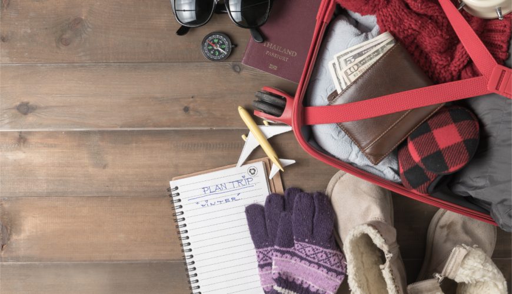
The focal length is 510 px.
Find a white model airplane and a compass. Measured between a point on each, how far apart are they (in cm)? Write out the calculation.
White model airplane: at (255, 143), depth ≈ 78.9 cm
Compass: at (216, 46), depth ≈ 77.8 cm
Offset across the image ≈ 15.8 cm
Depth offset = 78.9 - 77.8 = 1.1 cm
Total distance = √(offset across the image² + depth offset²) = √(15.8² + 1.1²) = 15.8 cm
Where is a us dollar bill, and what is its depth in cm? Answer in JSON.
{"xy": [359, 50], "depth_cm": 66.0}
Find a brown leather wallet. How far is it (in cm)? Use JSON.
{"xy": [382, 85], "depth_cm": 64.0}
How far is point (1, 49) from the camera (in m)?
0.807
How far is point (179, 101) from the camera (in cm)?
79.7
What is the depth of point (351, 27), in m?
0.679
